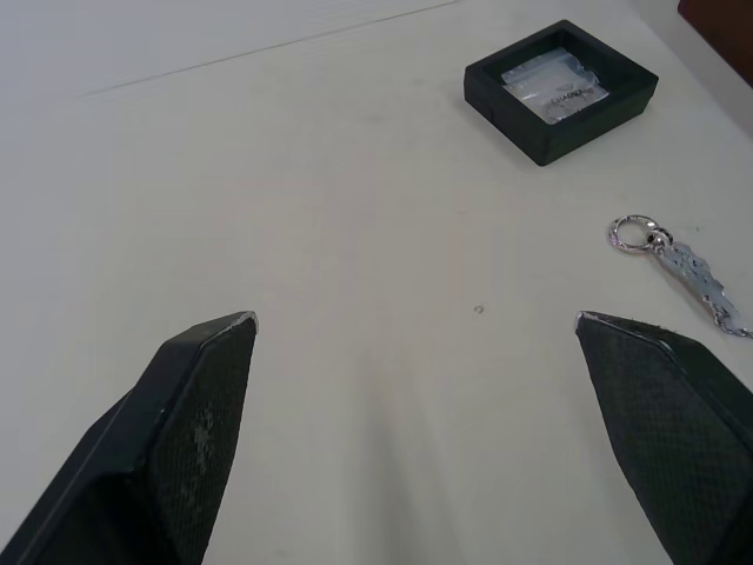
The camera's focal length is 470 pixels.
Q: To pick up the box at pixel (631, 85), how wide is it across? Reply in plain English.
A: The true width of the box at pixel (631, 85) is 2.8in.
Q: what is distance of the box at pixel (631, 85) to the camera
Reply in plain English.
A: The box at pixel (631, 85) is at a depth of 8.7in.
